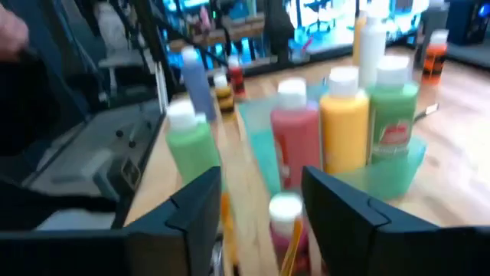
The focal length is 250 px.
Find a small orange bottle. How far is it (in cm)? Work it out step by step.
Pixel: (436, 50)
Opposite edges: (430, 84), (440, 29)
Span in pixels = √((440 - 430)² + (84 - 29)²) = 56 px
True span ≈ 11.0 cm
Depth = focal length · true span / span in pixels = 250 · 11.0 / 56 = 49.1 cm
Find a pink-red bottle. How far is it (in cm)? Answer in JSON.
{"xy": [295, 117], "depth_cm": 24.0}
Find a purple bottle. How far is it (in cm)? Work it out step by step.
Pixel: (194, 75)
Opposite edges: (185, 48), (209, 120)
Span in pixels = √((209 - 185)² + (120 - 48)²) = 76 px
True span ≈ 16.5 cm
Depth = focal length · true span / span in pixels = 250 · 16.5 / 76 = 54.3 cm
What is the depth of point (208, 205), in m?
0.078
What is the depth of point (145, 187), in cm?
42.1
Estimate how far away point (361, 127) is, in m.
0.249
